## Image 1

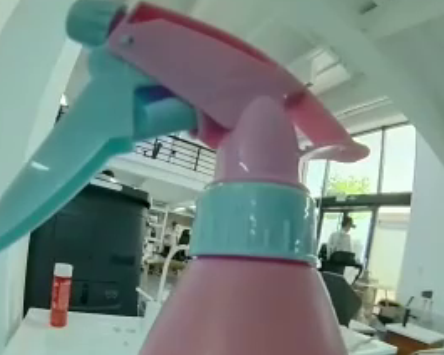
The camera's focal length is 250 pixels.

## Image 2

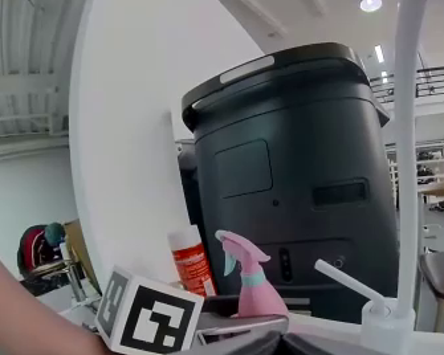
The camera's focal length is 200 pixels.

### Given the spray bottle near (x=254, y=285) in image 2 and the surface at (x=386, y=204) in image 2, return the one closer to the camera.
the spray bottle near (x=254, y=285) in image 2

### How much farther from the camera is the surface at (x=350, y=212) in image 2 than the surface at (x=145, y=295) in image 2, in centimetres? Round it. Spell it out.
twenty-two centimetres

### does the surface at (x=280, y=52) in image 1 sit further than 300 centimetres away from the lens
yes

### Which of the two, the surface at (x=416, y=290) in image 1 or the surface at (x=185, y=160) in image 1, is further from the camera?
the surface at (x=185, y=160) in image 1

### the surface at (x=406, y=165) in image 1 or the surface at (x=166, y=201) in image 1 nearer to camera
the surface at (x=406, y=165) in image 1

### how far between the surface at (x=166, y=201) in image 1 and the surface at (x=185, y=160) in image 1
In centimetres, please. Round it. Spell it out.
one hundred twenty-nine centimetres

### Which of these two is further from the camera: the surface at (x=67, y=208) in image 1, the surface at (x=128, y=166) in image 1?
the surface at (x=128, y=166) in image 1

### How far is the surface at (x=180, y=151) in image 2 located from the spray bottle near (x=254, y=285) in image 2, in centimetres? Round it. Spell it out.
eighty-eight centimetres

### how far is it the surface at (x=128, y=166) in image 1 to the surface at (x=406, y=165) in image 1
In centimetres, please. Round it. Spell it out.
six hundred twenty-seven centimetres

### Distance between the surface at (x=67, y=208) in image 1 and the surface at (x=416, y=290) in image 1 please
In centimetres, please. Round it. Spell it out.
five hundred twenty-one centimetres

